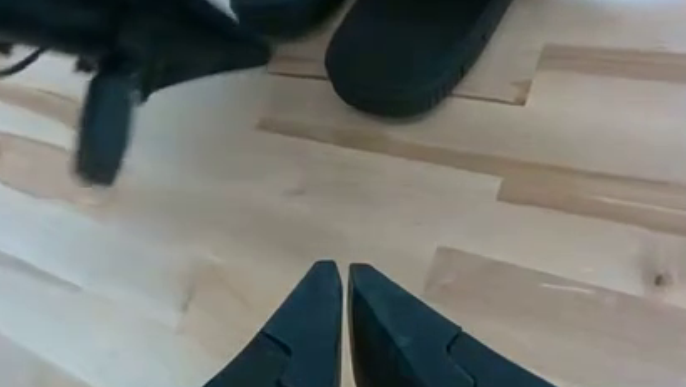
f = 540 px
Prompt: What's the length of the vector from the surface at <24, 334> to the surface at <166, 64>? [centimetres] Digits only.
Response: 19.8

Prompt: What's the length of the vector from the surface at <532, 260> to the surface at <40, 4>? [centimetres] Digits only.
Response: 25.6

Prompt: What's the length of the vector from the surface at <430, 159> to the surface at <569, 245>? [centimetres] Digits only.
Response: 8.3

Prompt: depth of the surface at <24, 334>
[centimetres] Digits only.
Response: 33.5

